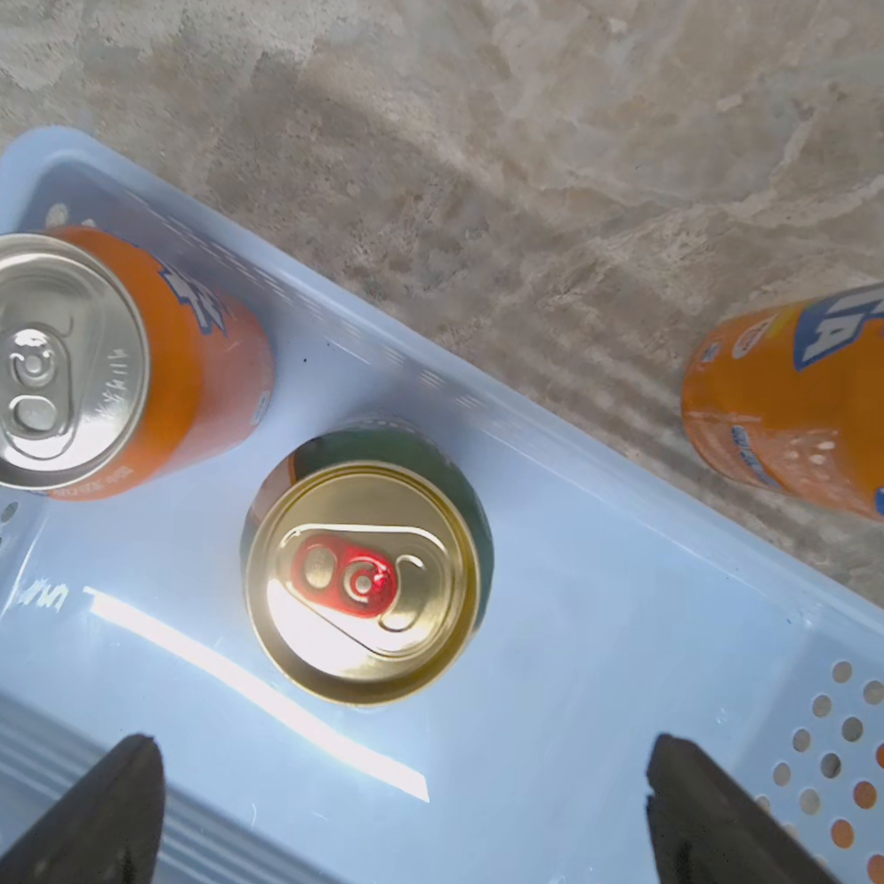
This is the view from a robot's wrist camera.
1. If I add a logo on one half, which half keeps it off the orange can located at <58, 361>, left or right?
right
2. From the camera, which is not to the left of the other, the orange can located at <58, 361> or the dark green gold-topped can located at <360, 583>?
the dark green gold-topped can
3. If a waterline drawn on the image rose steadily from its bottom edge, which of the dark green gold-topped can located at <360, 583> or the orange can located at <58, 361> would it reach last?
the orange can
